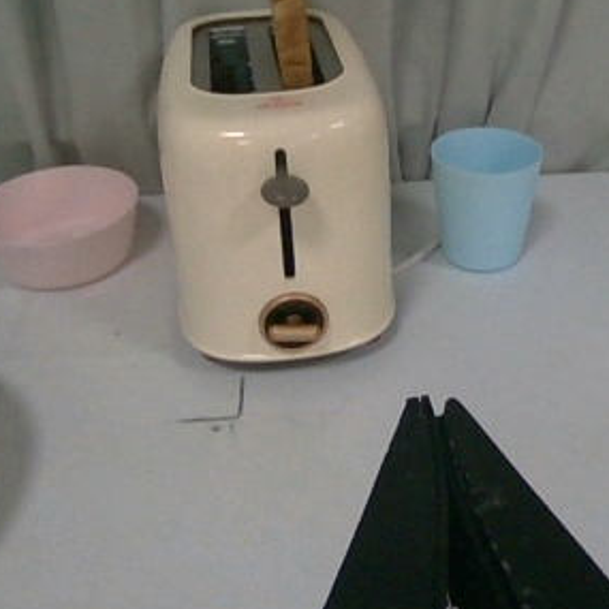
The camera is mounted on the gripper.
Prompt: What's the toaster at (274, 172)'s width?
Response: 12.2 cm.

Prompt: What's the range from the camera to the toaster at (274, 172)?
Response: 44.5 cm.

